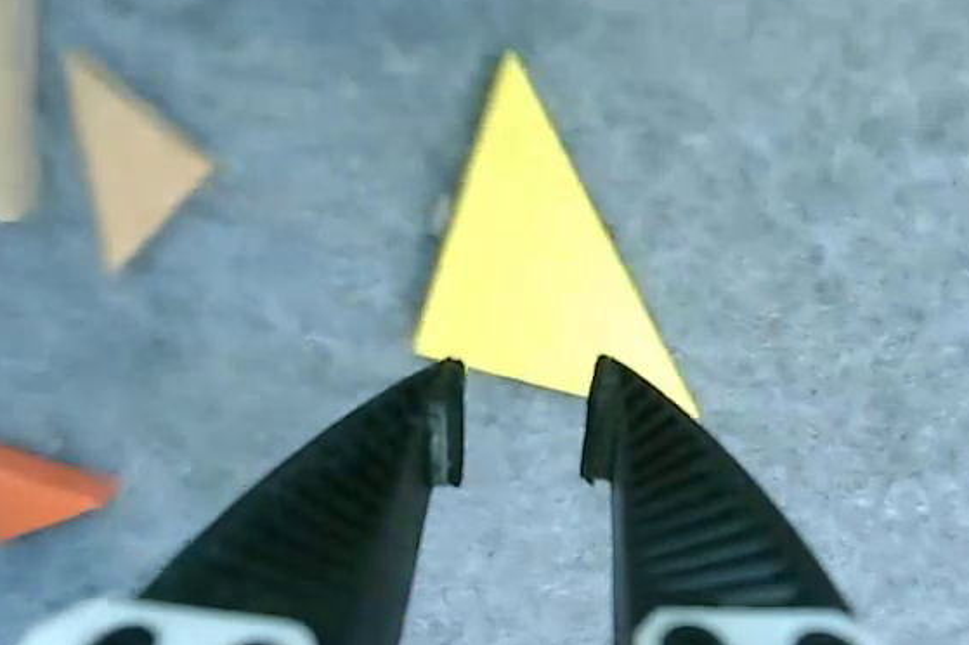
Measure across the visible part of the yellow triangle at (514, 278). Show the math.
Actual span: about 4.7 cm
Endpoints: (417, 328), (605, 232)
Span in pixels = sqrt((605 - 417)^2 + (328 - 232)^2) = 211 px
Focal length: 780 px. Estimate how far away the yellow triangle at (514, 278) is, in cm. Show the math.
Distance = focal length * actual span / span in pixels = 780 * 4.7 / 211 = 17.4 cm
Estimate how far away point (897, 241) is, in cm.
17.2
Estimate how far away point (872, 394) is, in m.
0.188
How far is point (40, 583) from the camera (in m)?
0.221
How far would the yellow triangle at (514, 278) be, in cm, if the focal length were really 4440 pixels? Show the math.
Distance = focal length * actual span / span in pixels = 4440 * 4.7 / 211 = 98.9 cm
